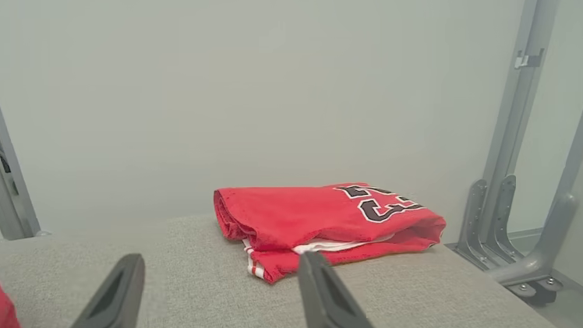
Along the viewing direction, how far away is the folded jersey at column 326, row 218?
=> 403mm
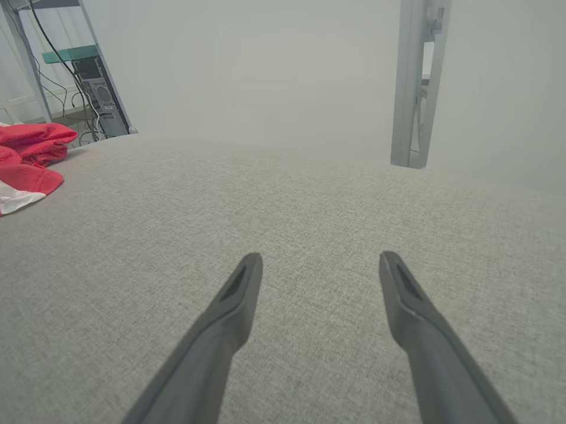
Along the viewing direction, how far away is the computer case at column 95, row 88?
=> 1568mm
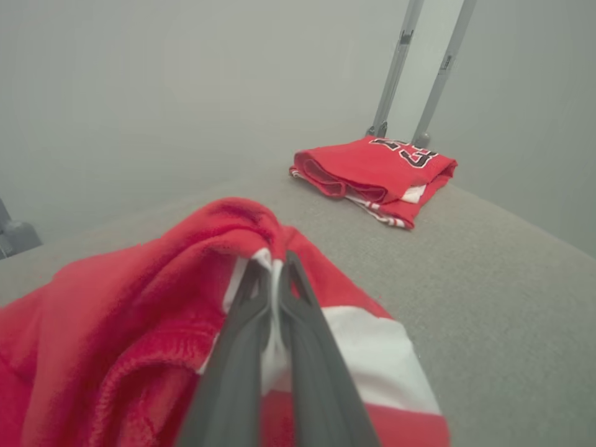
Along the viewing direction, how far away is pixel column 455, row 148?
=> 914mm
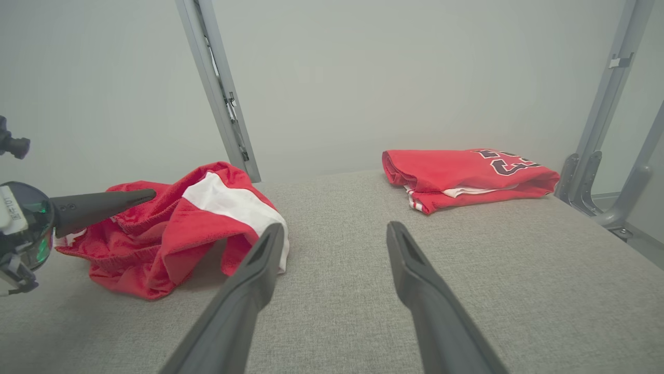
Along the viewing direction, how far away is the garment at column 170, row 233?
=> 208mm
